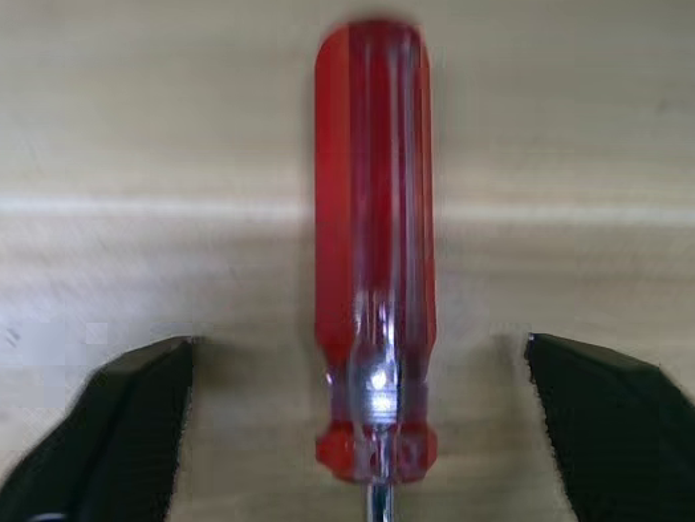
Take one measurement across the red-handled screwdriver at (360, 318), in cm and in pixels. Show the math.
True span ≈ 2.2 cm
Edge pixels: (316, 319), (435, 318)
Apparent span = √((435 - 316)² + (319 - 318)²) = 119 px
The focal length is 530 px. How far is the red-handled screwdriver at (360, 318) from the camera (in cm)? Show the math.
Distance = focal length · true span / apparent span = 530 · 2.2 / 119 = 9.8 cm
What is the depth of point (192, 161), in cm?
10.5
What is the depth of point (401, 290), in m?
0.09
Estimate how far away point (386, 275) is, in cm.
9.3
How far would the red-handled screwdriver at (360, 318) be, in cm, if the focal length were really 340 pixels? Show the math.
Distance = focal length · true span / apparent span = 340 · 2.2 / 119 = 6.3 cm
